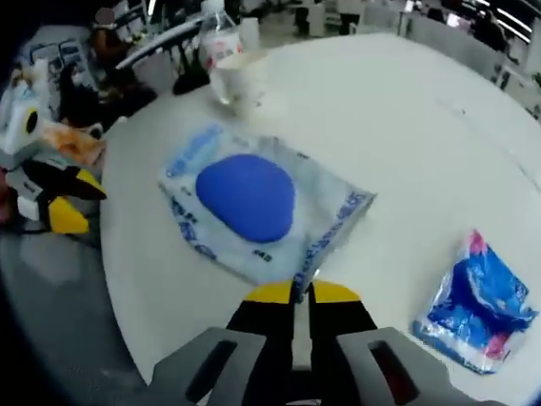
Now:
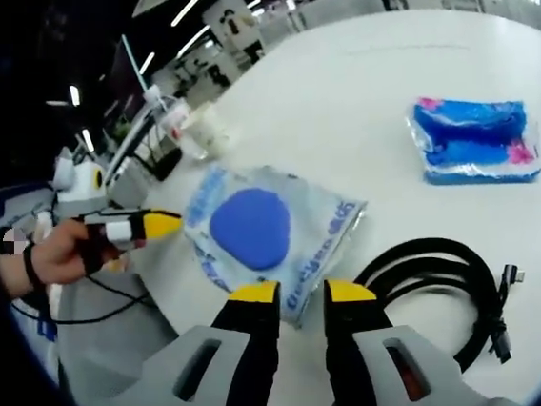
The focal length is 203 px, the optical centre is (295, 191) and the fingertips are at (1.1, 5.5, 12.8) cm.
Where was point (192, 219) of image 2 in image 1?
[173, 171]
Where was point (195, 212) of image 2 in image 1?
[179, 163]
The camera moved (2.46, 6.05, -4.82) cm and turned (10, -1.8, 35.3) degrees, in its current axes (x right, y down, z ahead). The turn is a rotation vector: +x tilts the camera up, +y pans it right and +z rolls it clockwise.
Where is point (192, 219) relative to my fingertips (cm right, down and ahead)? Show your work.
Same point in image 1: (173, 171)
Lens distortion: too large to triangulate
Depth ≈ 23.2 cm
Right of the camera ≈ -13.1 cm
Down from the camera ≈ 3.6 cm
Offset = (right, down, depth) - fingertips = (-13.1, 3.6, 23.2) - (1.1, 5.5, 12.8) = (-14.2, -1.9, 10.4) cm
Would closing now pinch that exact spot? no
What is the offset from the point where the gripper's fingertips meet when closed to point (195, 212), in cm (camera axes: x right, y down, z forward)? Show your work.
Same point in image 1: (179, 163)
Lens distortion: too large to triangulate
Depth ≈ 23.7 cm
Right of the camera ≈ -12.8 cm
Down from the camera ≈ 2.7 cm
Offset = (right, down, depth) - fingertips = (-12.8, 2.7, 23.7) - (1.1, 5.5, 12.8) = (-13.9, -2.8, 10.9) cm
Would closing now pinch that exact spot? no
